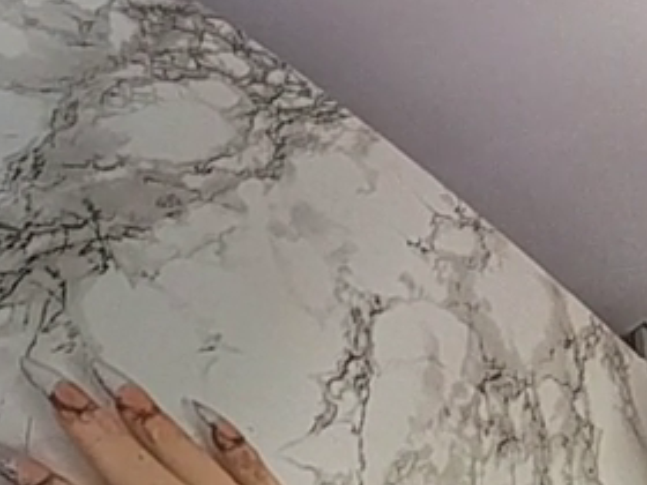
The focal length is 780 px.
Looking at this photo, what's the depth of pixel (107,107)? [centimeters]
34.8
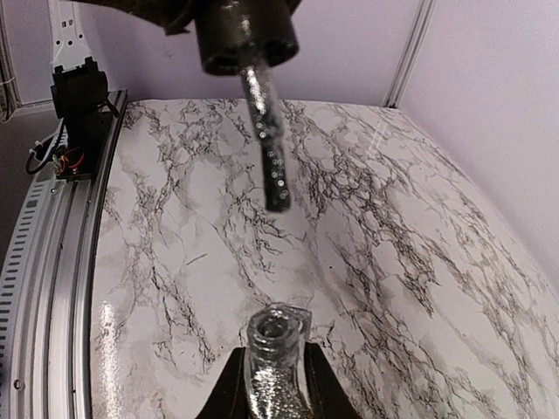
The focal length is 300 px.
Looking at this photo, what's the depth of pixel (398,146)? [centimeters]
61.4
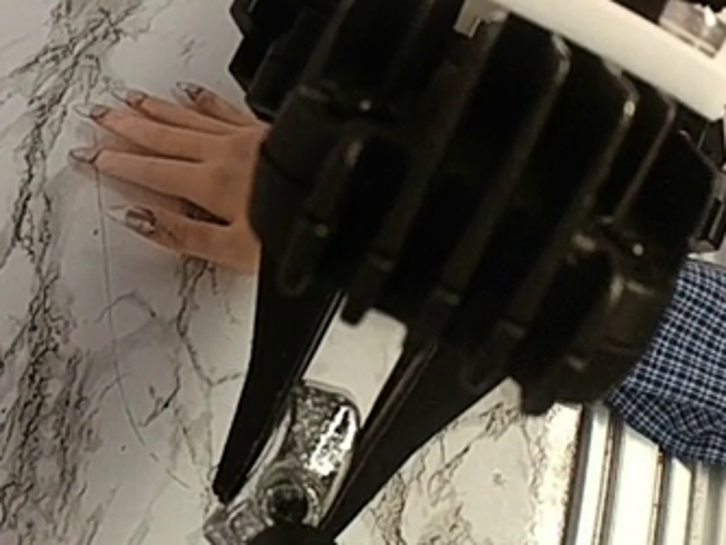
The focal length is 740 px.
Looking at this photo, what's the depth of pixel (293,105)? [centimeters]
5.6
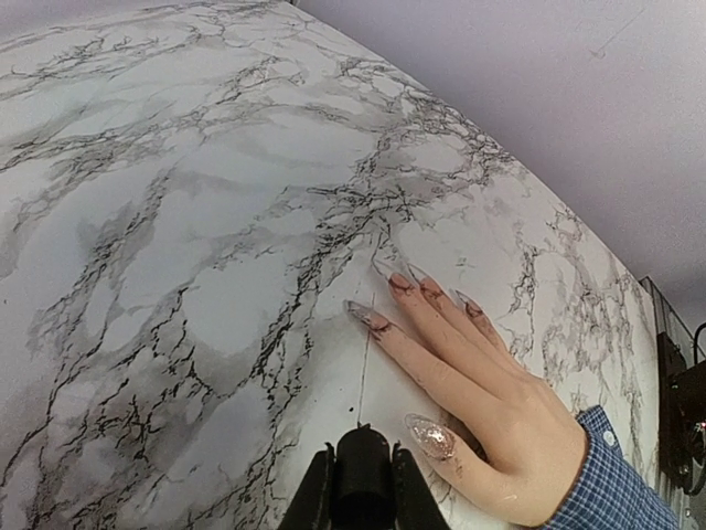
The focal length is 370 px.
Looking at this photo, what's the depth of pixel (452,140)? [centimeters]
37.1
